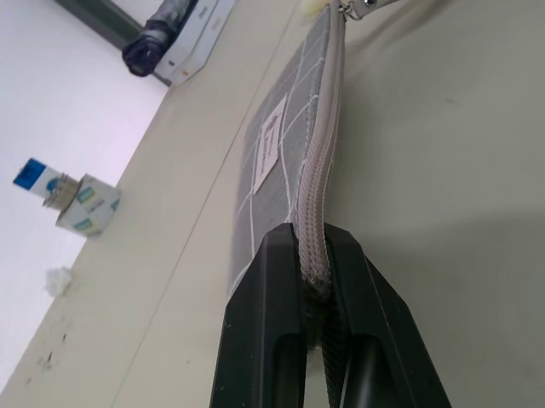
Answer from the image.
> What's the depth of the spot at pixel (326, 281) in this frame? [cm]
7.1 cm
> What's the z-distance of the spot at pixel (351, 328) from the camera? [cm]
6.1 cm
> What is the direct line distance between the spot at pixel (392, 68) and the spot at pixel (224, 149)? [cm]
17.9 cm
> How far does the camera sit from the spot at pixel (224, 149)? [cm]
31.9 cm
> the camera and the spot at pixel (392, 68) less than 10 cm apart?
no
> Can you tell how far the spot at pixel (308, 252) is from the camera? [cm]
7.5 cm
